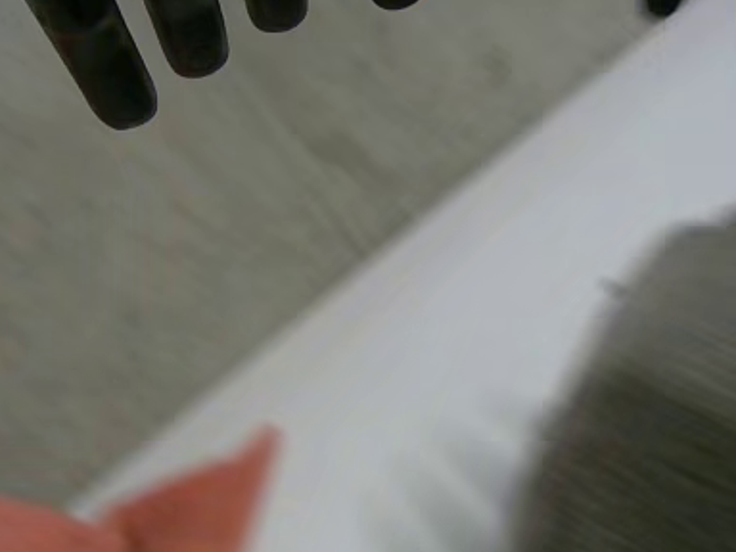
Q1. Work out how far point x=56, y=204 is from the camera's viewpoint. A rough figure will do.
A1. 649mm

Q2. Along the viewing direction, how far away is point x=286, y=459? A rough figure will do.
A2. 452mm

Q3. Is point x=721, y=119 at a shallower depth than point x=209, y=167? True or false?
A3. true

Q4. Along the viewing direction, how far away is point x=45, y=399? A rough figure will do.
A4. 666mm

Q5. Checking: how far is point x=184, y=361 from my camera right now? A rough figure will do.
A5. 694mm

